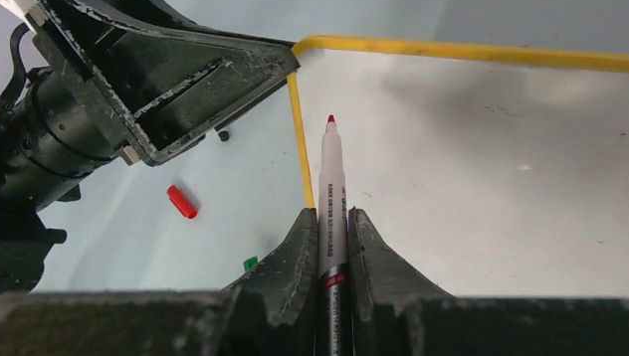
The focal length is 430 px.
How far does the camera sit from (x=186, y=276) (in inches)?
16.86

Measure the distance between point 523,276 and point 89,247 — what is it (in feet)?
1.486

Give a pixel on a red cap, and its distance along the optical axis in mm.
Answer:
(180, 200), 447 mm

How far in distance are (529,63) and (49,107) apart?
0.784 ft

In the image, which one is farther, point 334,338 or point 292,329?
point 334,338

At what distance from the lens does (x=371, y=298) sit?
2.86 inches

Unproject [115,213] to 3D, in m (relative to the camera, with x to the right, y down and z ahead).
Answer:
(-0.222, 0.039, 0.490)

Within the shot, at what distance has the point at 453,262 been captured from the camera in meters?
0.251

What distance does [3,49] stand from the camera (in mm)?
568

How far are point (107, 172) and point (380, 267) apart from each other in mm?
493

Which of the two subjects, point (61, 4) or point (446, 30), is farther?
point (446, 30)

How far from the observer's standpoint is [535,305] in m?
0.034

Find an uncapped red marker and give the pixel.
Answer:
(328,183)

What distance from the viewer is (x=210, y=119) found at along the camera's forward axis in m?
0.218

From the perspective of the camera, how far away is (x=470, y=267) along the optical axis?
24.6cm

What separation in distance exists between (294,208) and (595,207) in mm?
257

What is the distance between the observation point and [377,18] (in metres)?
0.420

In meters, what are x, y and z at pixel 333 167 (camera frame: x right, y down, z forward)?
(0.007, -0.004, 0.151)

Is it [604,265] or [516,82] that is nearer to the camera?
[516,82]
